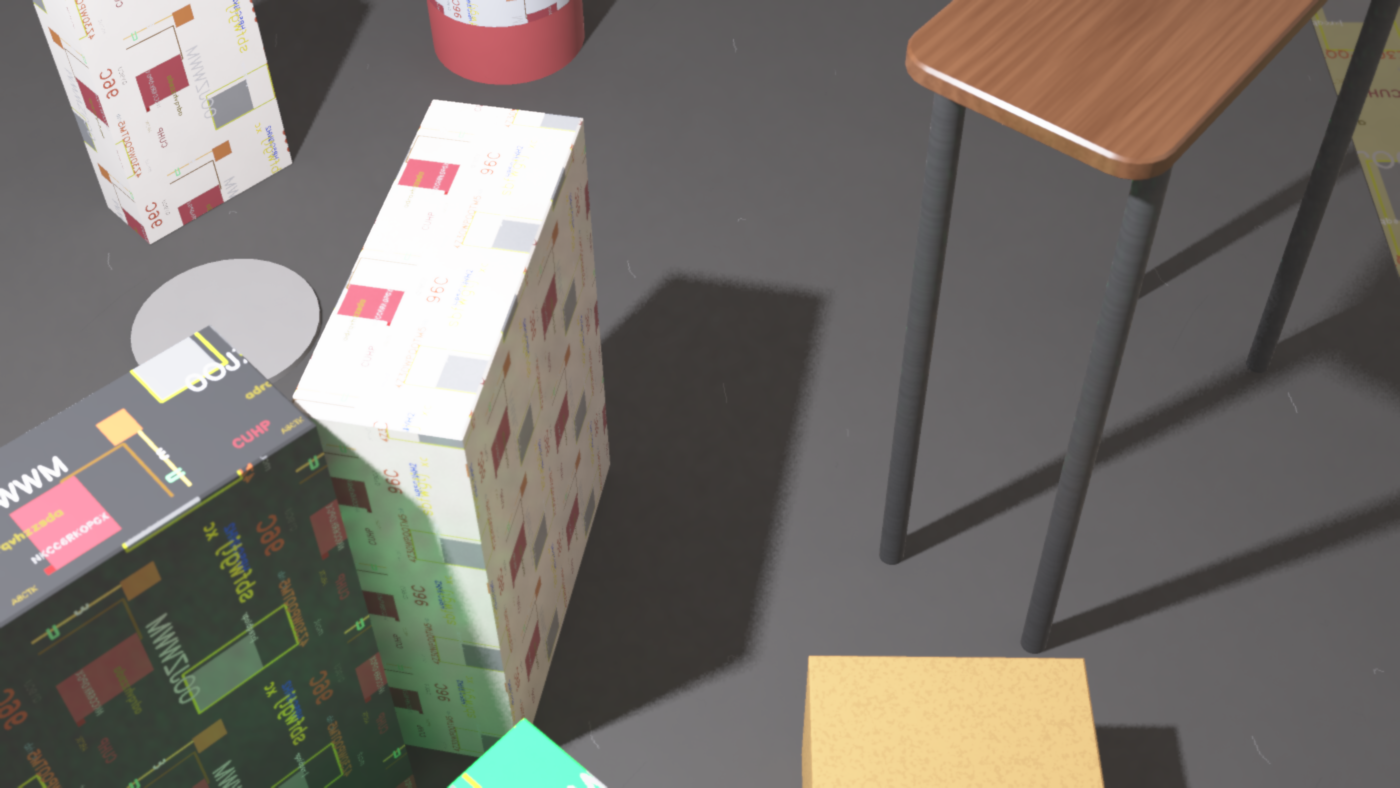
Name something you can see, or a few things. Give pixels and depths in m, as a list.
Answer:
- box (468, 416): 0.530 m

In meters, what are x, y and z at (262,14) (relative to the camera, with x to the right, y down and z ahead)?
(-0.260, -0.225, 1.008)

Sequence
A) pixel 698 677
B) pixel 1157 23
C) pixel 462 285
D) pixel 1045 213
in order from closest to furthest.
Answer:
pixel 1157 23
pixel 462 285
pixel 698 677
pixel 1045 213

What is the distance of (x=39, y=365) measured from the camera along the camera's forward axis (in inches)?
32.42

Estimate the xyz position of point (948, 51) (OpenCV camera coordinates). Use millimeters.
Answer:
(76, -105, 522)

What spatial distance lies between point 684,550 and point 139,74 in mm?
350

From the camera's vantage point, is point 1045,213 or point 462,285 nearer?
point 462,285

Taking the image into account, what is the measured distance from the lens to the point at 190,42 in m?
0.826

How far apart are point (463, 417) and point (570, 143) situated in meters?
0.133

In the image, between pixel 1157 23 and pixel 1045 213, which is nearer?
pixel 1157 23

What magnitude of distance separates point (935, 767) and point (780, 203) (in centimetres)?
38.2

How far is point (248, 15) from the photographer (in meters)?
0.843

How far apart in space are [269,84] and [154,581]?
1.463 ft

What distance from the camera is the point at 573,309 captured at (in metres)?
0.656

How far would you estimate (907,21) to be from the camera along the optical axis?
3.274ft

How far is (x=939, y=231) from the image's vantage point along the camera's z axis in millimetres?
591

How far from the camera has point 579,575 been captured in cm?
73.9

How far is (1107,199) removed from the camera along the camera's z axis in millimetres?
895
